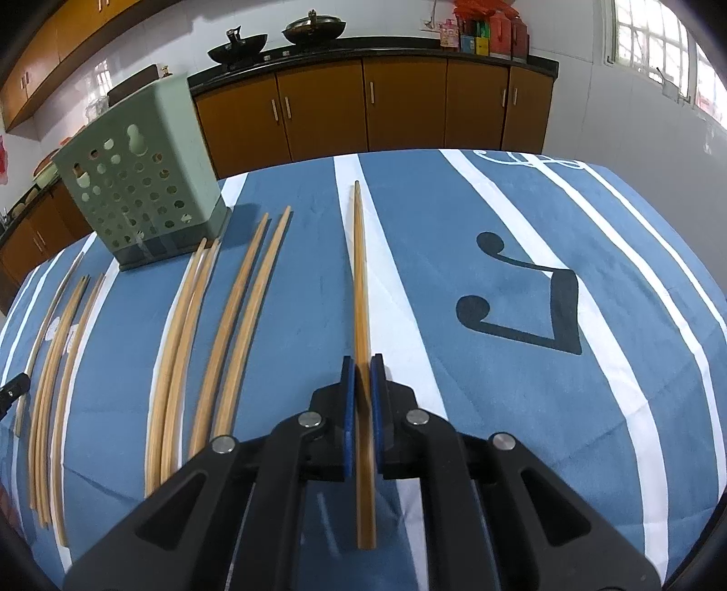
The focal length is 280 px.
1. What's the camera depth reading for the spot at pixel (327, 532), in m?
Approximately 0.083 meters.
2. camera to the spot at pixel (210, 356) distance pls
Measure in m.
Approximately 0.137 meters.
3. what is distance of the spot at pixel (165, 221) to the camera
Measure in m.
Approximately 0.179 meters.
4. What's the z-distance of the spot at pixel (358, 340) from the camera, in m?
Approximately 0.139 meters.
